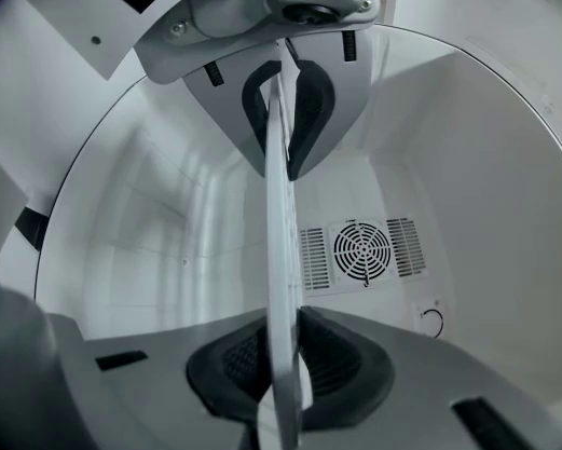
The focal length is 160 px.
Question: For the log: distance between the round fan grille near (362, 250) and the shelf near (279, 247)?
A) 182 mm B) 282 mm
Answer: A) 182 mm

Question: How far does the camera sit from the surface at (346, 288)?
A) 60 mm B) 208 mm C) 112 mm
Answer: B) 208 mm

Question: distance camera the round fan grille near (362, 250)
A) 64 mm B) 219 mm C) 405 mm D) 118 mm
Answer: B) 219 mm

Question: In terms of depth, which comes first from the camera: the surface at (206, 192) or the shelf near (279, 247)?
A) the shelf near (279, 247) B) the surface at (206, 192)
Answer: A) the shelf near (279, 247)

Question: Compute the depth difference, the surface at (399, 116) minus the surface at (283, 254).
A) 165 mm B) 106 mm C) 68 mm D) 44 mm
Answer: B) 106 mm

Question: Camera distance of the surface at (415, 280)?
A) 381 mm B) 764 mm C) 1534 mm D) 190 mm
Answer: D) 190 mm

Question: In three-dimensional space, how far apart are the surface at (206, 192) and the surface at (399, 116)?
A) 639 mm B) 351 mm C) 193 mm
Answer: B) 351 mm

